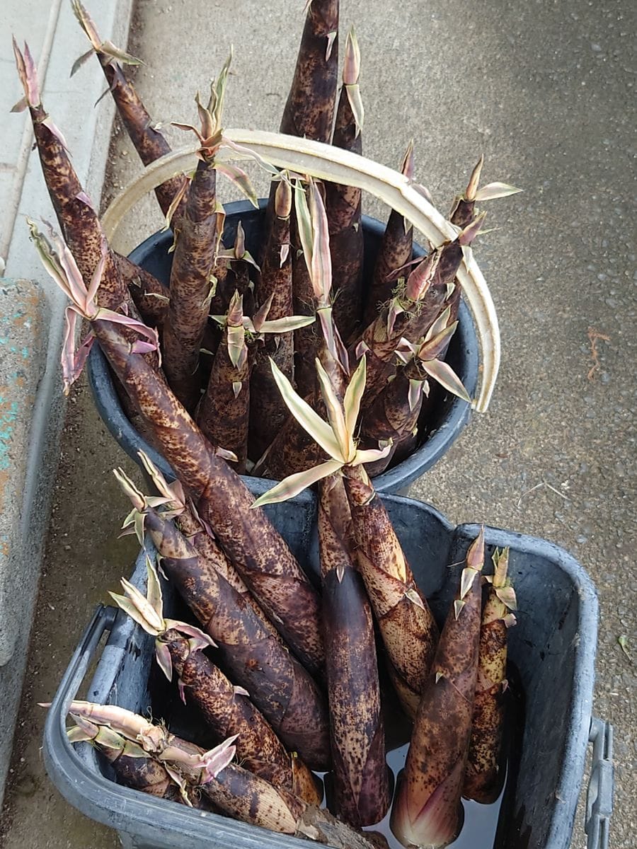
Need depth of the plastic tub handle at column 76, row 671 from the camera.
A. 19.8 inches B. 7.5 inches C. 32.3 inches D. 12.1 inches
C. 32.3 inches
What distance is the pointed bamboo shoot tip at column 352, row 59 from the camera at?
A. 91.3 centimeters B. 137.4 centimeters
A. 91.3 centimeters
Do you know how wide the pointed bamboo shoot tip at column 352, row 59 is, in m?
0.012 meters
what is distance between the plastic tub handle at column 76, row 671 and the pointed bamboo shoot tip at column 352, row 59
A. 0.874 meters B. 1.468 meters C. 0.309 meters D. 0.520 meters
D. 0.520 meters
